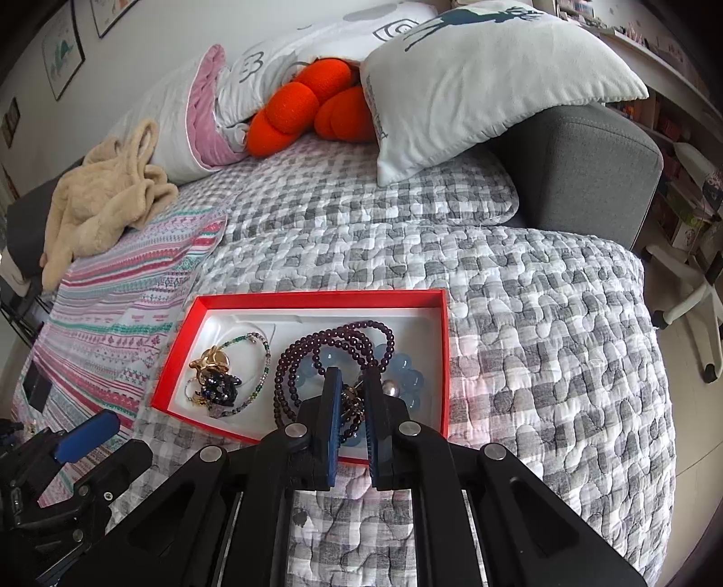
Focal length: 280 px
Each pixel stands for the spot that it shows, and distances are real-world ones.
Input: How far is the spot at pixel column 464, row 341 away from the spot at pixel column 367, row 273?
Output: 4 inches
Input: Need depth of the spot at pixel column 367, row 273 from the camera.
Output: 10 inches
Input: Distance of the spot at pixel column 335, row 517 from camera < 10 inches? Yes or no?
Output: yes
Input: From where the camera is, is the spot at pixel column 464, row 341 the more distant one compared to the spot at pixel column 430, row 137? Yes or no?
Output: no
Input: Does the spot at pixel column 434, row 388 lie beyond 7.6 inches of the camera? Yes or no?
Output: no
